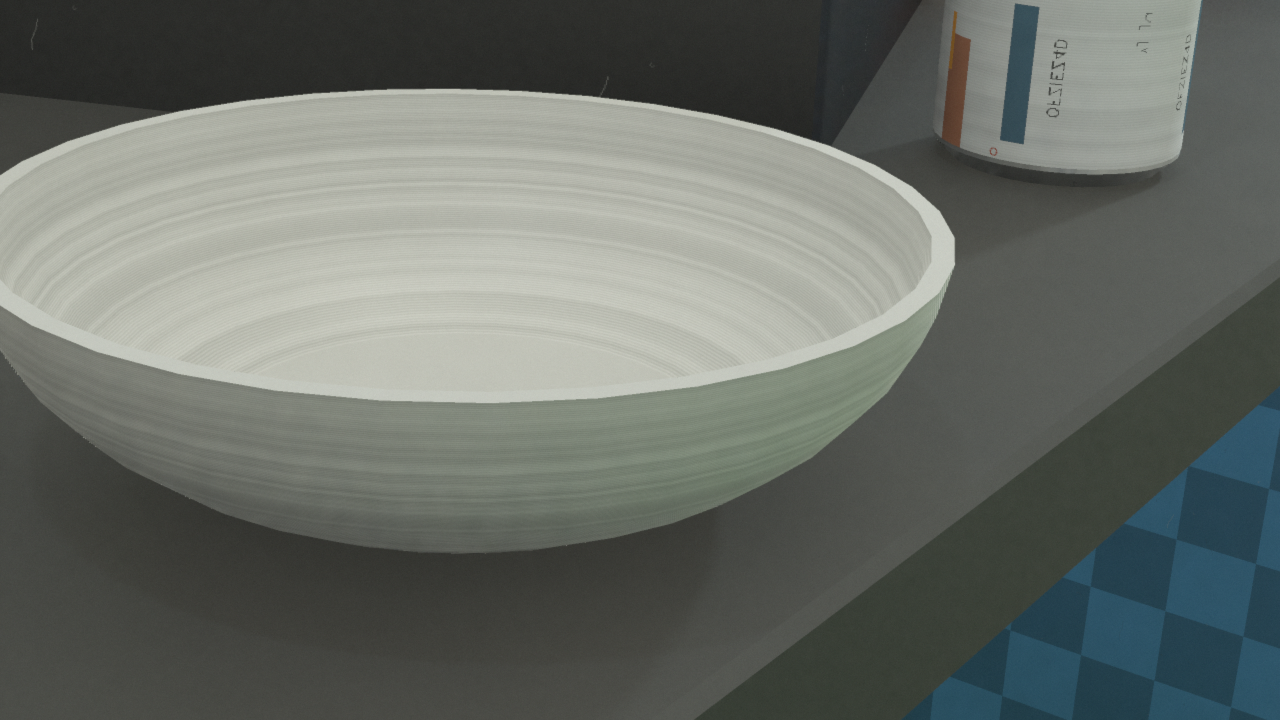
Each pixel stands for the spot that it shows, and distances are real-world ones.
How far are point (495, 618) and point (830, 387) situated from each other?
49mm

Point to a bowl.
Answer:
(461, 299)

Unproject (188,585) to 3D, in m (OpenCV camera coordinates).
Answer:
(-0.055, 0.027, 0.242)

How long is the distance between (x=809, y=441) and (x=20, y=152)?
23.2 cm

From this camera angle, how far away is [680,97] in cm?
41.1

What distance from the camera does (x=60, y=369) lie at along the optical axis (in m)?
0.22

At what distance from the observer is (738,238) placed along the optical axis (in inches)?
12.25

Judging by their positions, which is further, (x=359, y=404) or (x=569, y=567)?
(x=569, y=567)

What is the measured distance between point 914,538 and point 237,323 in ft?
0.35

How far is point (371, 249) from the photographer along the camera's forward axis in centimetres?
31.9

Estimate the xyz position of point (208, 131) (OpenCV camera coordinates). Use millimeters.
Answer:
(-67, -35, 309)

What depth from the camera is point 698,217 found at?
31.6 centimetres

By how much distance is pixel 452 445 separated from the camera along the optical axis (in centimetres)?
21.1

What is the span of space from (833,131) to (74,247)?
19.9 cm

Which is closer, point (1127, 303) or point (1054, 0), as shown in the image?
point (1127, 303)

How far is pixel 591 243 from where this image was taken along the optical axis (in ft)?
1.05

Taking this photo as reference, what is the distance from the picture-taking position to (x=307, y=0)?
423 mm

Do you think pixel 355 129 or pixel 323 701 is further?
pixel 355 129
